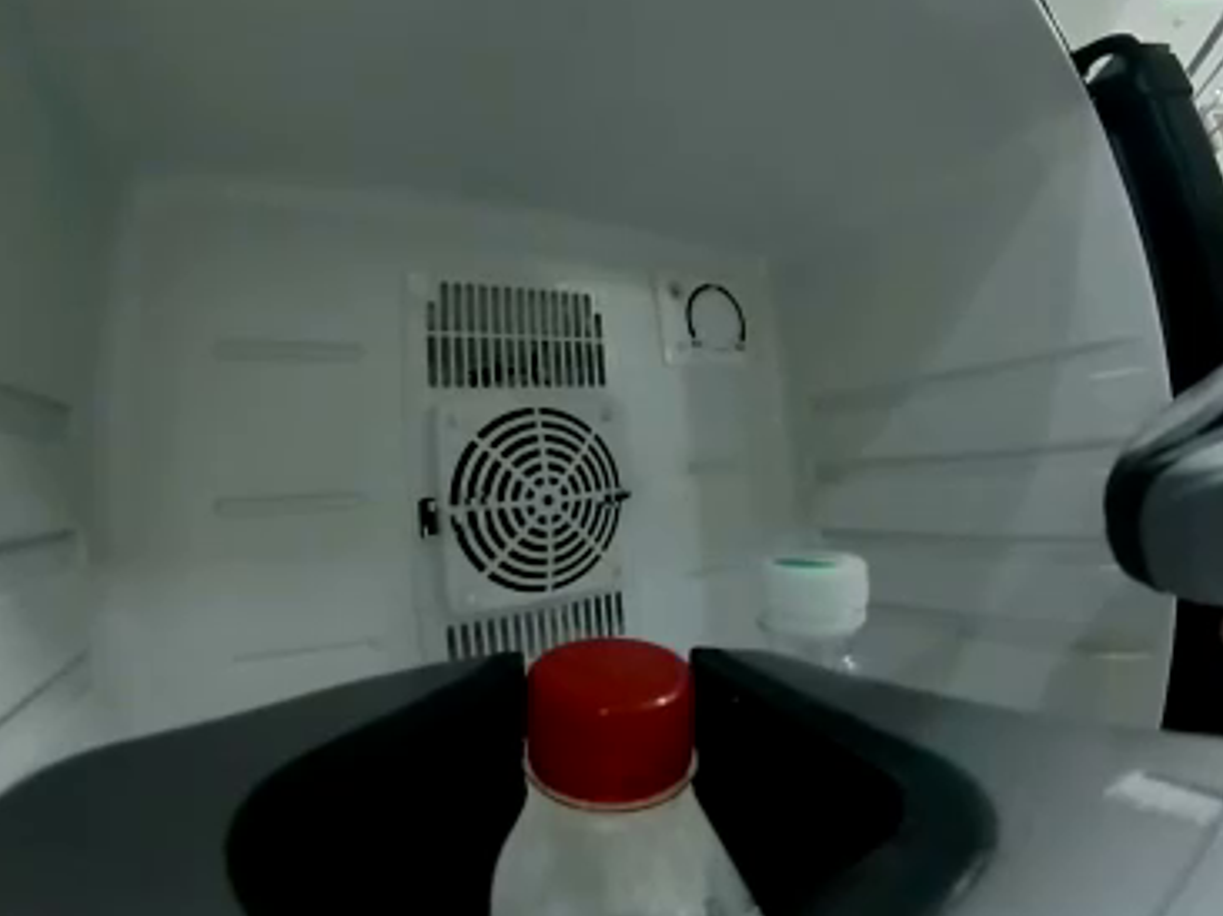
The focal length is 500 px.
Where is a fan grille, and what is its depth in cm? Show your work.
Pixel: (536, 483)
Edge pixels: (505, 587), (564, 413)
Size in pixels = √((564 - 505)² + (587 - 413)²) = 184 px
Real size ≈ 8.0 cm
Depth = focal length · real size / size in pixels = 500 · 8.0 / 184 = 21.7 cm
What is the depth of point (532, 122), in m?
0.17
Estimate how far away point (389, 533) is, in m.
0.19
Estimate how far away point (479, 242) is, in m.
0.22
